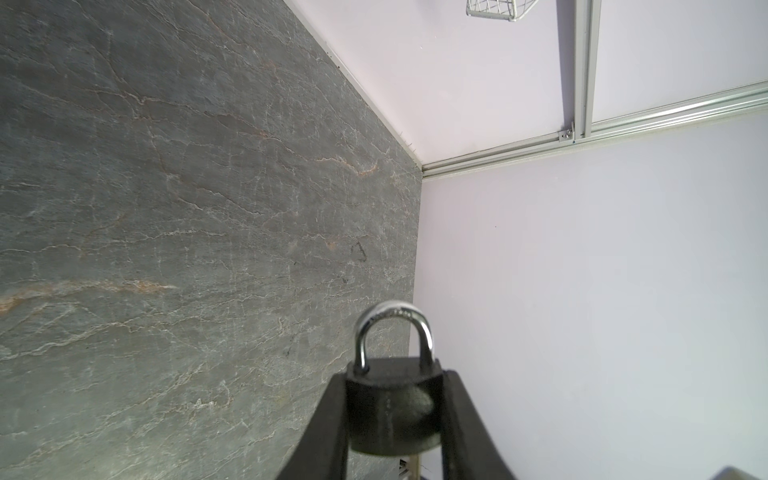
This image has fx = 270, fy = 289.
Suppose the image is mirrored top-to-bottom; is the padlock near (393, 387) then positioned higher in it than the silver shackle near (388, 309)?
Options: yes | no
yes
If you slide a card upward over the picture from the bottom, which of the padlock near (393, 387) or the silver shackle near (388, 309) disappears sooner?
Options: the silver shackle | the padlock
the padlock
